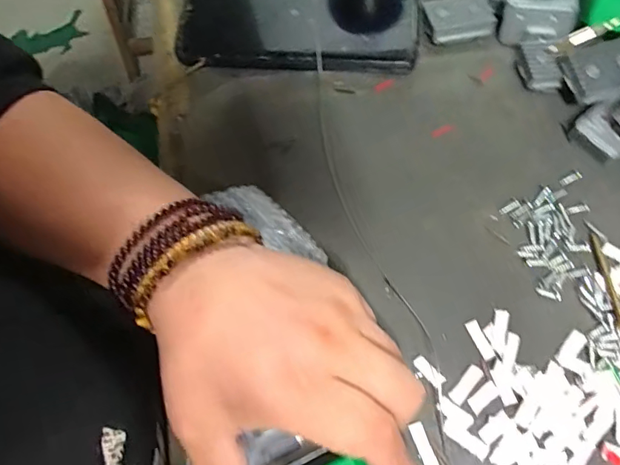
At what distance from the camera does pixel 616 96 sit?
0.277 metres

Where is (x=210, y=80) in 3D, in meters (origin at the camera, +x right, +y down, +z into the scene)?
(-0.066, -0.104, 0.328)

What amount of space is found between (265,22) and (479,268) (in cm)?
22.0

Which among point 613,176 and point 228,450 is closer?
point 228,450

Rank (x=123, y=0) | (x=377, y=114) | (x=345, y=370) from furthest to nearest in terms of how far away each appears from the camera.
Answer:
(x=123, y=0) > (x=377, y=114) > (x=345, y=370)

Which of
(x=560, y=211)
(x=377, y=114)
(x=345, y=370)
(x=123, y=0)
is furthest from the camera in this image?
(x=123, y=0)

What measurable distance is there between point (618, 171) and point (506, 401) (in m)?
0.160

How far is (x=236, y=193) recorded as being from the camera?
0.284 metres

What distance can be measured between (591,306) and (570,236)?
0.140ft

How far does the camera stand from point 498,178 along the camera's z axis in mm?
286

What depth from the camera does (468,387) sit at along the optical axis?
0.799 feet

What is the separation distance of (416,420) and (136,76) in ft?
3.869

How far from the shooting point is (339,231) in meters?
0.288

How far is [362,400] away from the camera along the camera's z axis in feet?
0.614

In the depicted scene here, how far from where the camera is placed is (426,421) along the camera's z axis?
24.2 cm

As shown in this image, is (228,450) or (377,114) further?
(377,114)

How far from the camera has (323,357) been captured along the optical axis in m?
0.189

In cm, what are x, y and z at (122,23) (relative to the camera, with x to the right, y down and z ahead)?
(-49.5, -56.2, 132.1)

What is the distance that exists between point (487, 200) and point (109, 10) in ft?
4.500

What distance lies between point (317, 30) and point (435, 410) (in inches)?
10.13

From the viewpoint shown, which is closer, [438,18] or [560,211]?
[560,211]

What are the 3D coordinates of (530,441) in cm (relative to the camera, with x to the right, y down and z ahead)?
(11.4, 10.7, 23.1)

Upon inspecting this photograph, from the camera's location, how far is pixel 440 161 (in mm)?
294
